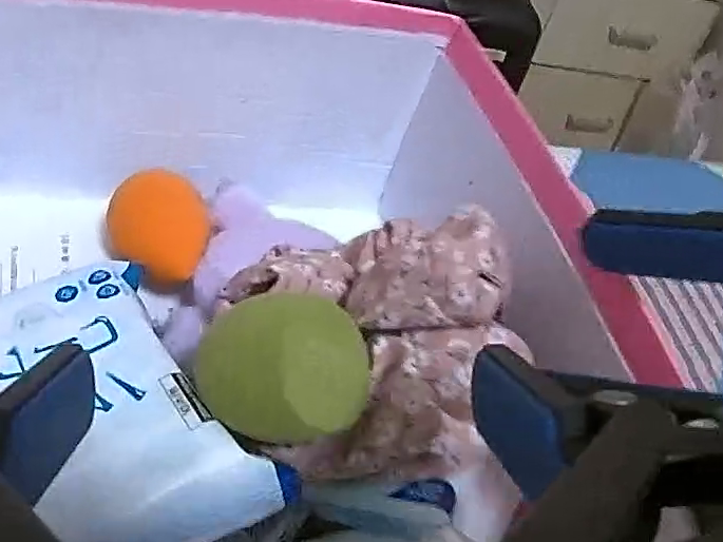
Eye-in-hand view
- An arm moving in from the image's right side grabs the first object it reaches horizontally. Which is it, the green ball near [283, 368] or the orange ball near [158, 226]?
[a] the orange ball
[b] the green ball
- b
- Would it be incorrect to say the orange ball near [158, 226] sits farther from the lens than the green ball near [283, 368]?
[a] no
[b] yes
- a
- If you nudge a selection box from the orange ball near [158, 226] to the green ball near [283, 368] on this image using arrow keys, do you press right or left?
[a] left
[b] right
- b
